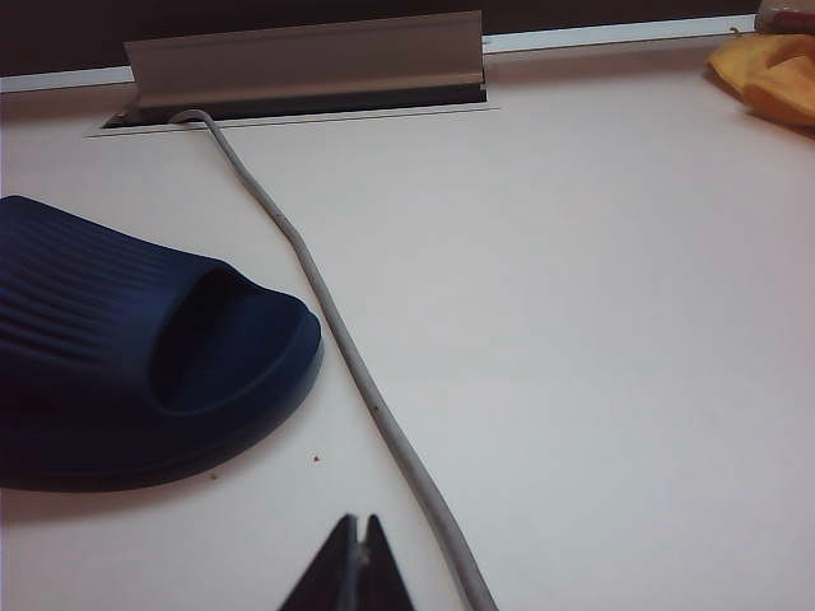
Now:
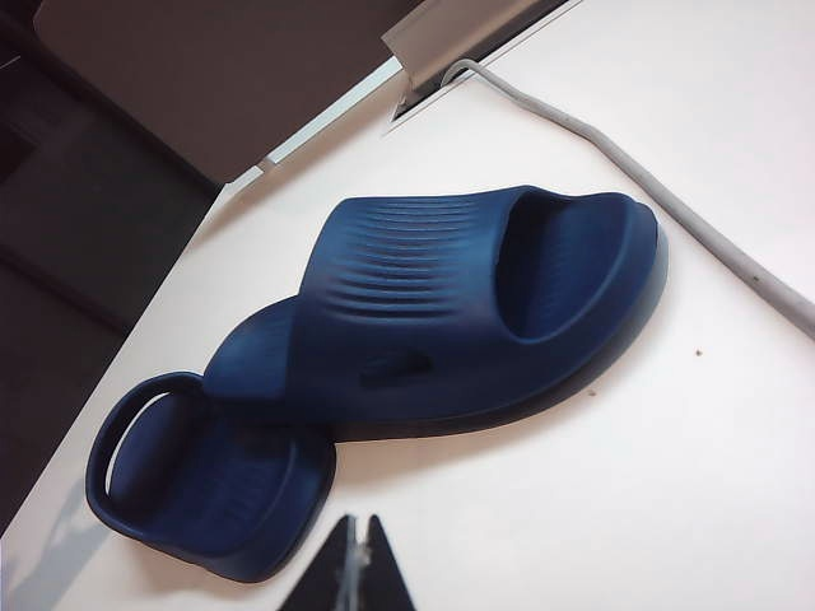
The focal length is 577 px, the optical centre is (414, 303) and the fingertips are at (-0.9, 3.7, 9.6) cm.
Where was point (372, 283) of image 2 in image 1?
[14, 301]
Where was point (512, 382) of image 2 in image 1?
[139, 449]
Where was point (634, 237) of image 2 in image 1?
[299, 342]
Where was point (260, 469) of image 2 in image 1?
out of view
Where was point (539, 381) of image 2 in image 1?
[167, 454]
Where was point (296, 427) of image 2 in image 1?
out of view
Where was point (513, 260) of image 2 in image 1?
[184, 328]
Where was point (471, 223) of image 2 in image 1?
[153, 277]
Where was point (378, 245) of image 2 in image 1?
[39, 262]
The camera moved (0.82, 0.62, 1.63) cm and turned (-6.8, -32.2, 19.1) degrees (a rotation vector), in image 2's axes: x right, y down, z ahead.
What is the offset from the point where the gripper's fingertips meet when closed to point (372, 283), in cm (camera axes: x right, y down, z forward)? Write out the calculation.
Match in image 1: (14, 301)
Lens distortion: small, but the parallax is too slight for a reliable depth
Estimated depth ≈ 25.8 cm
Right of the camera = (x - centre x) × depth / focal length = (372 - 414) × 25.8 / 577 = -1.9 cm
Down from the camera = (y - centre y) × depth / focal length = (283 - 303) × 25.8 / 577 = -0.9 cm
From the fingertips = (right, down, depth) - fingertips = (-1.9, -0.9, 25.8) - (-0.9, 3.7, 9.6) = (-1.0, -4.6, 16.2) cm
Between the fingers? no
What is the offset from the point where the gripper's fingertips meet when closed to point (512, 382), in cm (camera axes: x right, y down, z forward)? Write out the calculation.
Match in image 1: (139, 449)
Lens distortion: small, but the parallax is too slight for a reliable depth
Estimated depth ≈ 23.4 cm
Right of the camera = (x - centre x) × depth / focal length = (512 - 414) × 23.4 / 577 = 4.0 cm
Down from the camera = (y - centre y) × depth / focal length = (382 - 303) × 23.4 / 577 = 3.2 cm
From the fingertips = (right, down, depth) - fingertips = (4.0, 3.2, 23.4) - (-0.9, 3.7, 9.6) = (4.9, -0.5, 13.8) cm
Between the fingers? no
